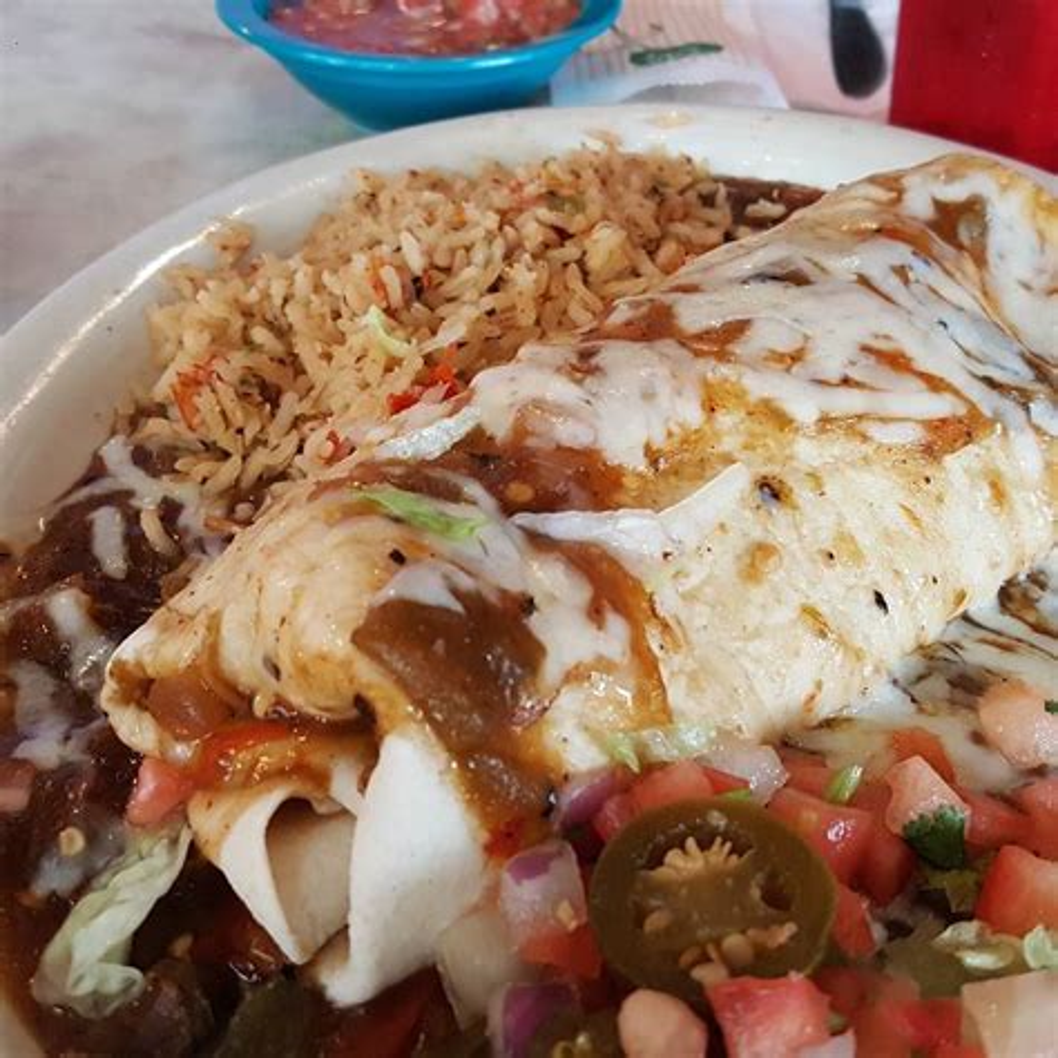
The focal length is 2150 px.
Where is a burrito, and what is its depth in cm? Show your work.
Pixel: (619, 559)
Opposite edges: (190, 820), (1054, 277)
Apparent span = √((1054 - 190)² + (820 - 277)²) = 1020 px
True span ≈ 17.0 cm
Depth = focal length · true span / apparent span = 2150 · 17.0 / 1020 = 35.8 cm
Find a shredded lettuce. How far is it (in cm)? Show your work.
Pixel: (110, 927)
Opposite edges: (61, 1005), (170, 826)
Apparent span = √((170 - 61)² + (1005 - 826)²) = 210 px
True span ≈ 3.4 cm
Depth = focal length · true span / apparent span = 2150 · 3.4 / 210 = 34.8 cm
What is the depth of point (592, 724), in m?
0.337
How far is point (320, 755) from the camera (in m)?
0.337
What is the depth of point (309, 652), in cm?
32.5
